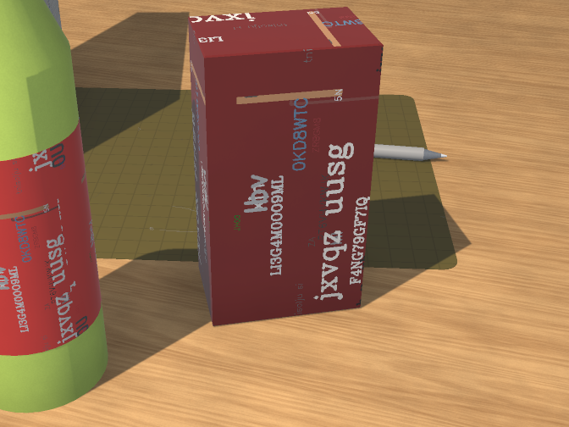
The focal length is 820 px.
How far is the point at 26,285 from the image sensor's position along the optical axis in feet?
1.271

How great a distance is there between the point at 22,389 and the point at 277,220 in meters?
0.163

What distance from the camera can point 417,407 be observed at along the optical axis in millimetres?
440

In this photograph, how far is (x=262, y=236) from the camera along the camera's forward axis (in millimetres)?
465

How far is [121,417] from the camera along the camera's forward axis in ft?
1.405

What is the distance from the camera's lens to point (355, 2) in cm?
103.1

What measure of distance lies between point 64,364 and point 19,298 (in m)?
0.051

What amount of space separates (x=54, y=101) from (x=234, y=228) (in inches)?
5.42

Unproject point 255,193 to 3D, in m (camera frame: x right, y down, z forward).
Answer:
(-0.016, -0.011, 0.449)

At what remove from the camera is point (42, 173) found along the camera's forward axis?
365 mm

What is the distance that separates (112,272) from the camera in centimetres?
53.7

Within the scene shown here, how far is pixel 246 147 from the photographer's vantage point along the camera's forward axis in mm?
433

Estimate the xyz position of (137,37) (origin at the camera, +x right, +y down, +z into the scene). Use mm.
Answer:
(-165, -197, 914)

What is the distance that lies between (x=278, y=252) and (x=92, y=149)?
0.273 meters

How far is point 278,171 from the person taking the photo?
17.53 inches

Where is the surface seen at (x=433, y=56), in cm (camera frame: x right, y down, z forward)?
(15.9, -16.7, 87.9)

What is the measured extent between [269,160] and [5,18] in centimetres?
16.0
